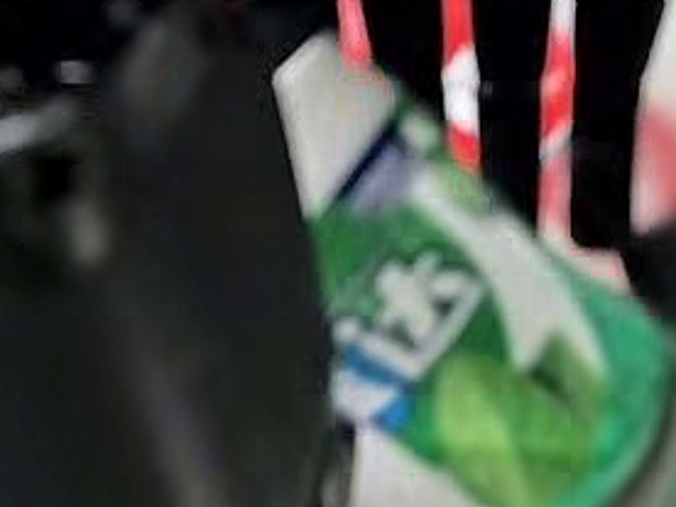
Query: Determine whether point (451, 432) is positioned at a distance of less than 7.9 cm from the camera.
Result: No.
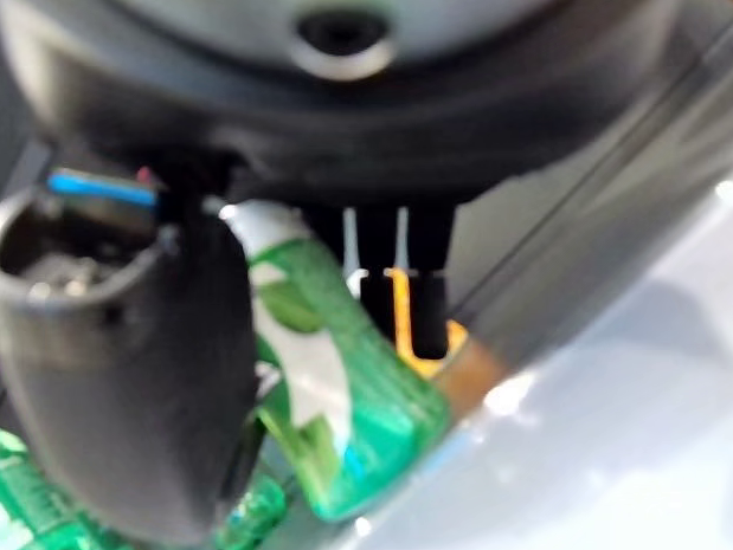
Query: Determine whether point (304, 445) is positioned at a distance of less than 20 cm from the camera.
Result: Yes.
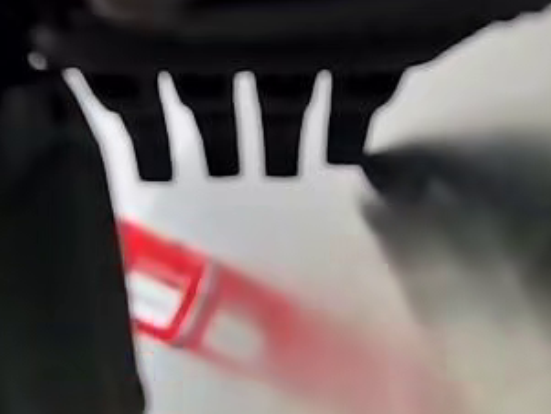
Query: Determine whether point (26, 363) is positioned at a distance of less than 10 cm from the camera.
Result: Yes.
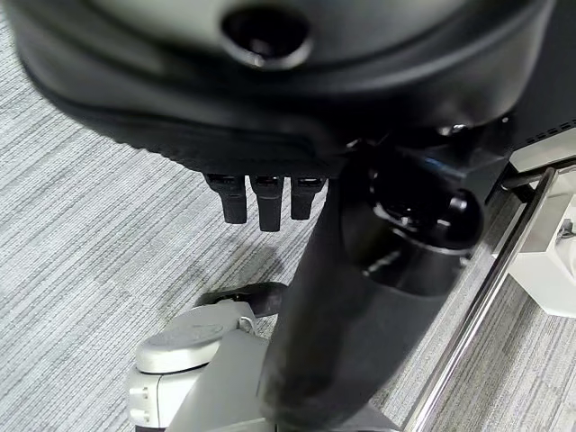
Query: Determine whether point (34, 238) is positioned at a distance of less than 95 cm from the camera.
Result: Yes.
